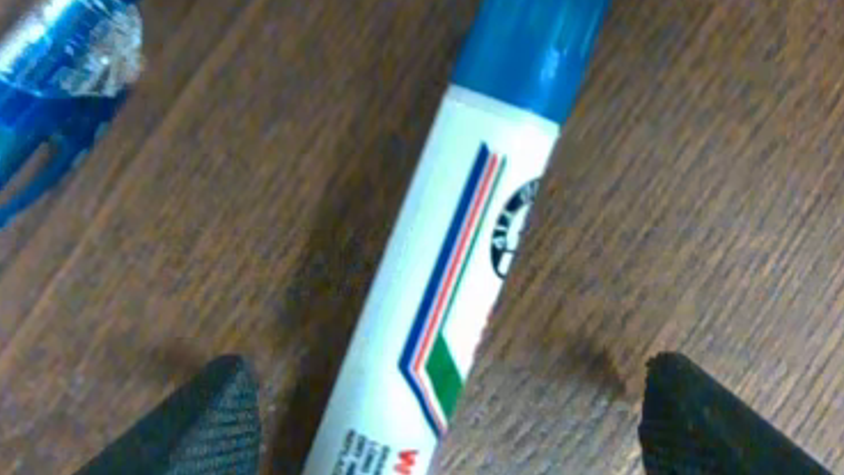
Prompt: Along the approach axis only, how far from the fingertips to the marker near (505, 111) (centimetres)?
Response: 1.0

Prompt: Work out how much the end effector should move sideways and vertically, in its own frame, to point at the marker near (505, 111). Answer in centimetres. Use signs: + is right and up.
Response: (0.7, 3.5)

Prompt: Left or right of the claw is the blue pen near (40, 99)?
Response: left

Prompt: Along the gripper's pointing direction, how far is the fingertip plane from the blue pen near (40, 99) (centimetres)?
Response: 1.6

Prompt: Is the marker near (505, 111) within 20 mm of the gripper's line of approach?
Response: No

